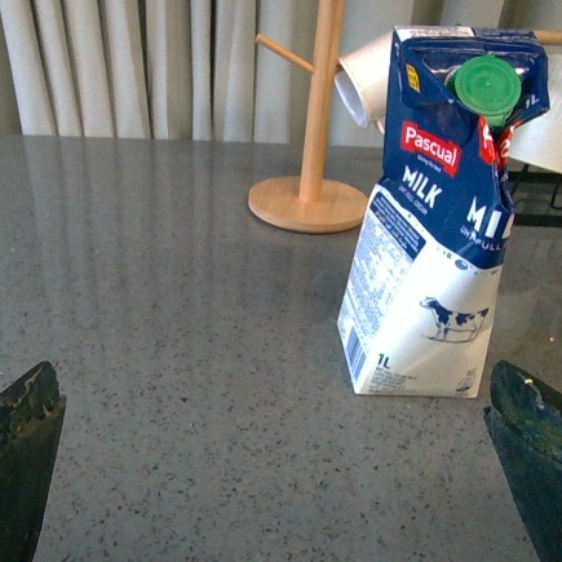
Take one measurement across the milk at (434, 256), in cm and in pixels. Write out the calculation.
Real size ≈ 19.5 cm
Endpoints: (408, 394), (478, 31)
Size in the image = √((478 − 408)² + (394 − 31)²) = 370 px
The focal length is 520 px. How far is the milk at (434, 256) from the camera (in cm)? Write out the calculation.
Distance from the camera = focal length × real size / size in the image = 520 × 19.5 / 370 = 27.4 cm
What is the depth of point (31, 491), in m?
0.086
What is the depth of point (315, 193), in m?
0.528
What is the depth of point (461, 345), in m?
0.267
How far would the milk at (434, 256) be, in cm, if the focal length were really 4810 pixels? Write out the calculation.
Distance from the camera = focal length × real size / size in the image = 4810 × 19.5 / 370 = 253.5 cm
